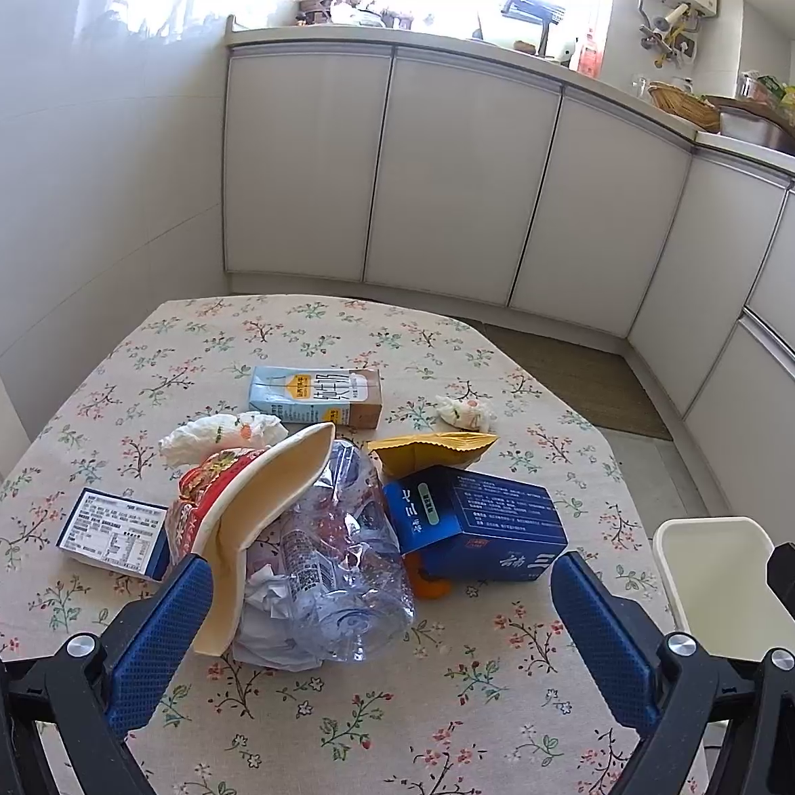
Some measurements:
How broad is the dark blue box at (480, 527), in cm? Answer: 7.1 cm.
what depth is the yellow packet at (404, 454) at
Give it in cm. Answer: 25.2 cm.
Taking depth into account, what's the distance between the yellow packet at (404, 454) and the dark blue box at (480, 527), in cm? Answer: 6.3 cm.
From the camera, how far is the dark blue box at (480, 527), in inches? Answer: 9.5 in.
